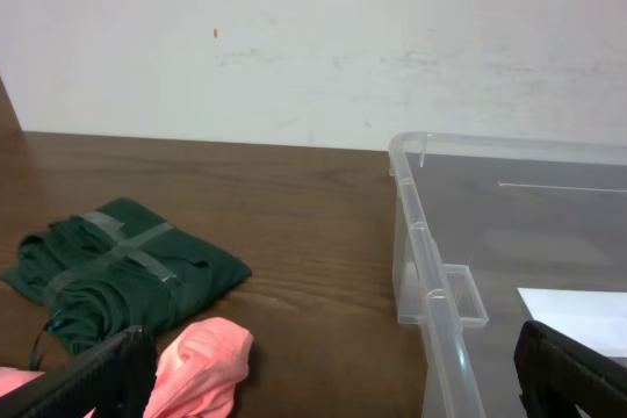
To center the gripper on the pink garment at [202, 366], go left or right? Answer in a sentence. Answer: Relative to the gripper, the pink garment at [202, 366] is on the left.
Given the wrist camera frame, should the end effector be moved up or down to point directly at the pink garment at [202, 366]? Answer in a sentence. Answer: The gripper, to aim squarely at the pink garment at [202, 366], must move in the image down.
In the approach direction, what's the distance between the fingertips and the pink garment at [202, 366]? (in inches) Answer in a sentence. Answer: Moving straight along its axis, the tool tip reaches the level of the pink garment at [202, 366] after 2.8 inches.
